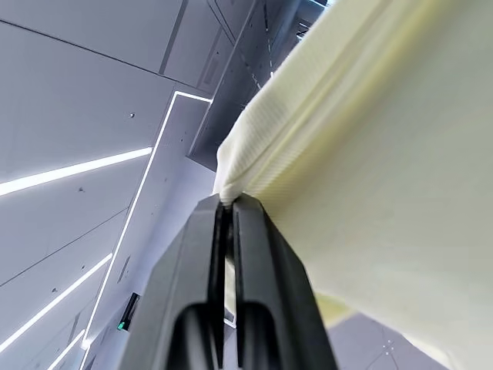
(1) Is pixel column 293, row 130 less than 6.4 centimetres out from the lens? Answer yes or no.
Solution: no
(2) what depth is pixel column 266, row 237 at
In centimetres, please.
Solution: It's roughly 6.7 centimetres from the lens.
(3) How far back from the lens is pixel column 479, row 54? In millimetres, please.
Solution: 113 millimetres or so.
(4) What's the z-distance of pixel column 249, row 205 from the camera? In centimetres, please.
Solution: Its depth is about 7.4 centimetres.
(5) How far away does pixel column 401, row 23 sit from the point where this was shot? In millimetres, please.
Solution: The depth is 102 millimetres.
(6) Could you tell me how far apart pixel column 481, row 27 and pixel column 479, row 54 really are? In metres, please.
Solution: I'd say 0.013 metres.
